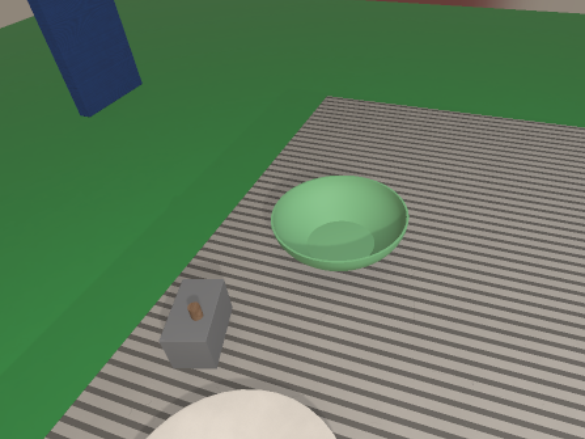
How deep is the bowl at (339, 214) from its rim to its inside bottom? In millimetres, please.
52
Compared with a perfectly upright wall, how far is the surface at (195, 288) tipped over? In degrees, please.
90
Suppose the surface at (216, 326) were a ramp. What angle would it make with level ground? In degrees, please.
89
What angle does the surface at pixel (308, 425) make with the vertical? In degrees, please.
70
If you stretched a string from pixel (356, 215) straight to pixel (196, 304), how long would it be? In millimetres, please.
283
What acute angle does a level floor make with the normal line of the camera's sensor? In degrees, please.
39
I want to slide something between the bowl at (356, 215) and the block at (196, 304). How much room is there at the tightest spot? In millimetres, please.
84
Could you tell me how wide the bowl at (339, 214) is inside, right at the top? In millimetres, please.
178
